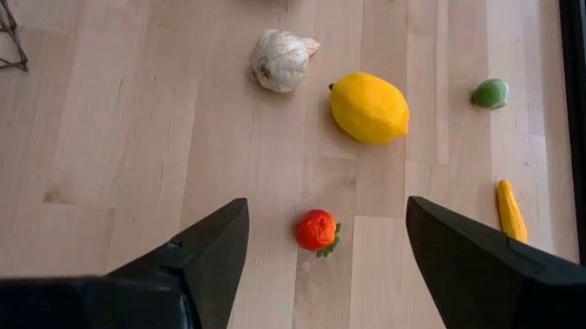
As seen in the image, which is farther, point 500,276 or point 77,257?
point 77,257

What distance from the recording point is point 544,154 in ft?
1.04

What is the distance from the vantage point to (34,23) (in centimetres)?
23.6

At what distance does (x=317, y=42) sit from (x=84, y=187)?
0.22m

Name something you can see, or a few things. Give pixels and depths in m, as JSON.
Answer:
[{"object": "lemon", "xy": [368, 107], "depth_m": 0.236}]

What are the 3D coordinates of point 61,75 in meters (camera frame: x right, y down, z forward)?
(-0.176, -0.068, 0.234)

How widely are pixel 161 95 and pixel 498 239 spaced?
0.24m

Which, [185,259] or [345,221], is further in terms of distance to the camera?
[345,221]

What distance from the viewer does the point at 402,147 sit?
28.5 centimetres

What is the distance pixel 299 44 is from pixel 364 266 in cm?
18.8

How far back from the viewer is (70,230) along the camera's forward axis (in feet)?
0.72

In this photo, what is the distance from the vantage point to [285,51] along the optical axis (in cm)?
22.9

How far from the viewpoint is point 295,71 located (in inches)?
9.28

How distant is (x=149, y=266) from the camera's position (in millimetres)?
63

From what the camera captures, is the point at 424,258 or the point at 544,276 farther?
the point at 424,258

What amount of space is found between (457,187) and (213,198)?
22.3cm

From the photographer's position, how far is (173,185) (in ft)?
0.79

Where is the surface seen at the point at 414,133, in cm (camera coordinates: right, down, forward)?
(11.5, -2.9, 29.1)
